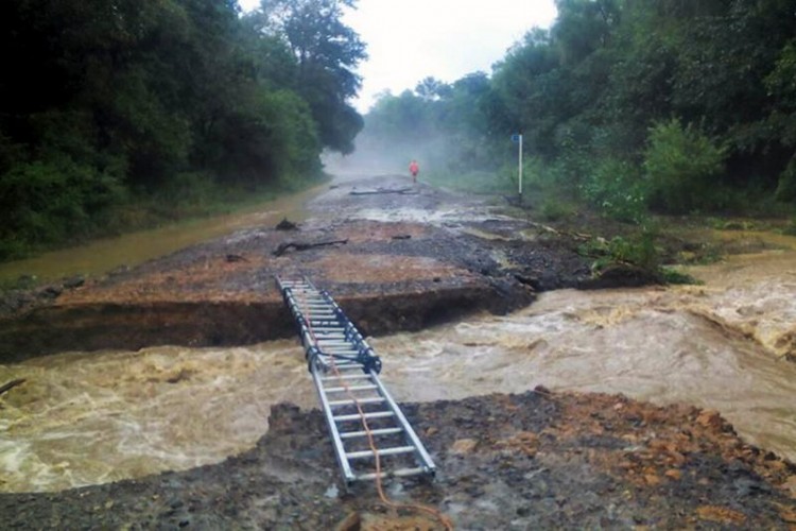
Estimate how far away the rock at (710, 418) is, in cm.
446.1
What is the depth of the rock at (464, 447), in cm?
416.4
